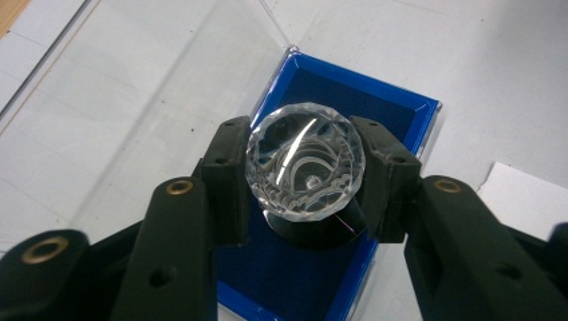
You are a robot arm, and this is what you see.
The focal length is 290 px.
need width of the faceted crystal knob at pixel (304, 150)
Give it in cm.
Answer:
3.5 cm.
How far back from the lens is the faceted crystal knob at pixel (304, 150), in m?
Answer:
0.087 m.
